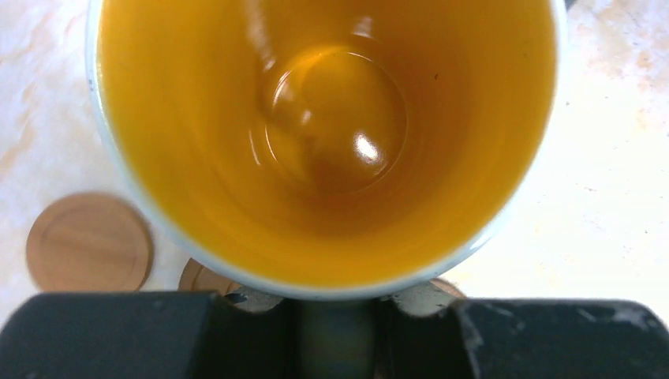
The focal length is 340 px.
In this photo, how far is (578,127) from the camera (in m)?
0.272

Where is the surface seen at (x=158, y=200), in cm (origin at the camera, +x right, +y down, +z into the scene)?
(-3.9, 0.2, 7.2)

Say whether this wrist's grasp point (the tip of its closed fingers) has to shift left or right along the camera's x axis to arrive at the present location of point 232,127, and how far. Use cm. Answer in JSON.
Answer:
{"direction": "left", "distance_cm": 4.2}

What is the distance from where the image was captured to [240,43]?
0.414ft

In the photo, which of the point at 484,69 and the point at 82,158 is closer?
the point at 484,69

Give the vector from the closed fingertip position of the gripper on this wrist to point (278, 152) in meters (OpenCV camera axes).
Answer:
(-0.030, -0.037, 0.020)

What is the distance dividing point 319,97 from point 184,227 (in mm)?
114

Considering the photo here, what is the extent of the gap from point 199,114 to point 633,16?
13.53 inches

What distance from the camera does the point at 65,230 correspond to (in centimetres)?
25.3

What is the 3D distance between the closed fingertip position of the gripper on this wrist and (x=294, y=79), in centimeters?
7.8

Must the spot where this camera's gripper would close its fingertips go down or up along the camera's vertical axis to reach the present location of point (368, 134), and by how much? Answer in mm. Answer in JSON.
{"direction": "up", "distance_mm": 47}

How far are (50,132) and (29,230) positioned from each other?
0.251 ft

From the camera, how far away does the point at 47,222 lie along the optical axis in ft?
0.827

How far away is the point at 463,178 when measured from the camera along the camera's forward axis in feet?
0.311

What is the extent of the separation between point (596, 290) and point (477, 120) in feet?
0.883

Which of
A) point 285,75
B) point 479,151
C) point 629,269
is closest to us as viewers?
point 479,151

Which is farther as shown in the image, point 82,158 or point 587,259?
point 587,259

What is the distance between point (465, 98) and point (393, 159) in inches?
2.70

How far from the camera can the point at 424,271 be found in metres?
0.069

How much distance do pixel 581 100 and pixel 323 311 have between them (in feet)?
0.960

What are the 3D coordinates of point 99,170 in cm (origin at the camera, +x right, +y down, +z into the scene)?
(-18.2, -1.4, 25.6)

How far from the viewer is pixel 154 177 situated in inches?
3.00

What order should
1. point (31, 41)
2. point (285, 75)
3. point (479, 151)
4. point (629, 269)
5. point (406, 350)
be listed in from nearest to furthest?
point (406, 350), point (479, 151), point (285, 75), point (31, 41), point (629, 269)

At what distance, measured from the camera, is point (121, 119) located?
0.073 meters

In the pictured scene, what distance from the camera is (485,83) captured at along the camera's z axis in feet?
0.309

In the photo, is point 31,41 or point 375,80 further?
point 31,41

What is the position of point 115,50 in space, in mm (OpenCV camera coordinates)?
(-49, -30, 73)
